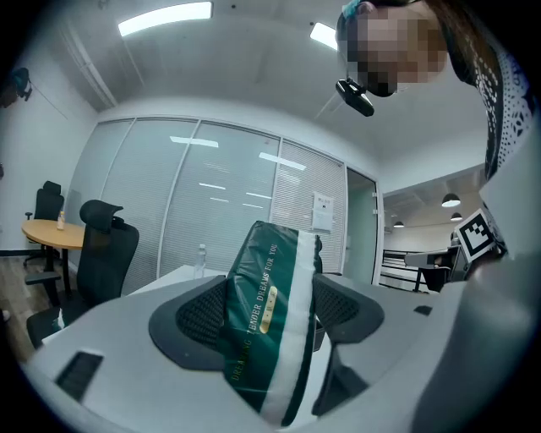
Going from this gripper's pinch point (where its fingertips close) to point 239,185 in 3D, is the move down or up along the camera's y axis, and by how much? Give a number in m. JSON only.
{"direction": "up", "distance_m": 0.369}

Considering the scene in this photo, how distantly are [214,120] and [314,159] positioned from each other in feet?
4.675

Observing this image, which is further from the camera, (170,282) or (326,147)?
(326,147)

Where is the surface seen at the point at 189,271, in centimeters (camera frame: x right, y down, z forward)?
(-55.0, 40.4, 77.5)

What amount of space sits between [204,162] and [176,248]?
95.2 cm

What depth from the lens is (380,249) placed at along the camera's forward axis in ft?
5.736

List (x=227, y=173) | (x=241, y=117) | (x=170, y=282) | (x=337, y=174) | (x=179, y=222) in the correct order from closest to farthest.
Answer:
(x=170, y=282), (x=179, y=222), (x=227, y=173), (x=241, y=117), (x=337, y=174)

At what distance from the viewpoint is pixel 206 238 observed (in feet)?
3.884

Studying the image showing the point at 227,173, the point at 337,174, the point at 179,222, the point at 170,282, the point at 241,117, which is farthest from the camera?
the point at 337,174

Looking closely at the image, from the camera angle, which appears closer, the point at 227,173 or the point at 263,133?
the point at 227,173

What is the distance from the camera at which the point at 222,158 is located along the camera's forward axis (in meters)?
1.324

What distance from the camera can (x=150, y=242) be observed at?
3.346ft

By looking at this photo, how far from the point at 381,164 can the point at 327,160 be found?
1568 mm

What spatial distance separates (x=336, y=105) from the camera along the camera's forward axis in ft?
5.098

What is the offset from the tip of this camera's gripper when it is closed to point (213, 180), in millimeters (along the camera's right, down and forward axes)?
(-583, -420, 1160)

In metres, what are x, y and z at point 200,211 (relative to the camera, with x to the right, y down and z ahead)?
(-0.675, -0.031, 1.201)

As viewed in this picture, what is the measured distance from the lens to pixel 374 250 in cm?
178.7

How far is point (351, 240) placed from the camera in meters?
1.846

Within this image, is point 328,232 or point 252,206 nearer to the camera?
point 252,206

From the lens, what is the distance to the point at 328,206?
1.576 m

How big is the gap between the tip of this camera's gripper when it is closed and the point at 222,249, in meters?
1.223

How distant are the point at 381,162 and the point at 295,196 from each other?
234.5cm

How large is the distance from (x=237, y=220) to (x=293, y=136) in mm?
1381

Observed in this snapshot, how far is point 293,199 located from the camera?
4.817ft

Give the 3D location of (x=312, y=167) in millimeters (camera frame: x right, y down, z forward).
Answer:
(602, -634, 1603)

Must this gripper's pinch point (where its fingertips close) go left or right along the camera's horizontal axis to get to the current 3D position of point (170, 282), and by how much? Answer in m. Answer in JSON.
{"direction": "left", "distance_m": 0.538}

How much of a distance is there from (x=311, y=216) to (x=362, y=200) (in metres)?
1.393
